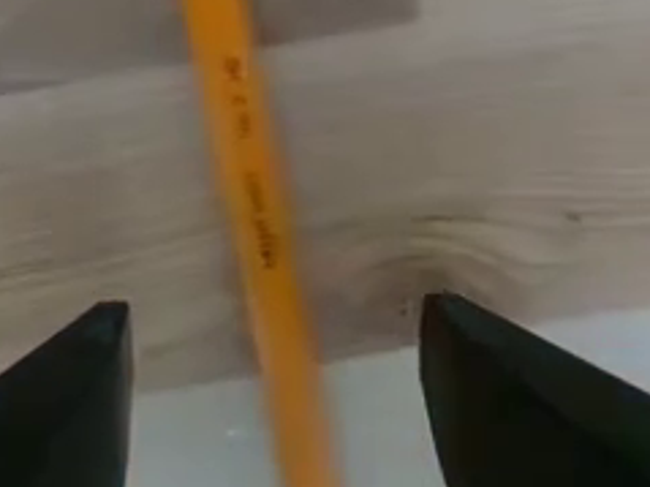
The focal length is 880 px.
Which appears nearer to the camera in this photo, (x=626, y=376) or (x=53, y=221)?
(x=53, y=221)

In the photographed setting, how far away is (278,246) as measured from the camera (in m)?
0.11

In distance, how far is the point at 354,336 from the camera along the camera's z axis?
123 millimetres

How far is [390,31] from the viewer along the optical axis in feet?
0.36

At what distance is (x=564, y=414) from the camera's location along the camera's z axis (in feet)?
0.26

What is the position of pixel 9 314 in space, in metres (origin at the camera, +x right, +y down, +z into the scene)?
(-0.042, 0.010, 0.114)

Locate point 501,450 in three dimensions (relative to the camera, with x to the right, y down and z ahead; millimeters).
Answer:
(16, 20, 89)

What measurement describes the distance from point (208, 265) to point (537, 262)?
0.145ft

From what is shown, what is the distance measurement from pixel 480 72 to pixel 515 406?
0.05m

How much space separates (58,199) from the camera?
110mm

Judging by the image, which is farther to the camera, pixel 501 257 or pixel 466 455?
pixel 501 257

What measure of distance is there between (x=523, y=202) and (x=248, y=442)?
0.164 feet

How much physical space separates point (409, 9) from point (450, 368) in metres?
0.04

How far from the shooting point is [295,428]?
123 millimetres

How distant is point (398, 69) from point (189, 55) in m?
0.03

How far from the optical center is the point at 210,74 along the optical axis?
4.12 inches

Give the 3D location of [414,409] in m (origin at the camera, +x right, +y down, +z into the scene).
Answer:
(0.012, 0.023, 0.129)

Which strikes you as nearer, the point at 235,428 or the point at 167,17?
the point at 167,17

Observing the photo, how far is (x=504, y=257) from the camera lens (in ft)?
0.41

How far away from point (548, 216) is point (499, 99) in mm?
18

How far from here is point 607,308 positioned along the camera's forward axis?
128 millimetres
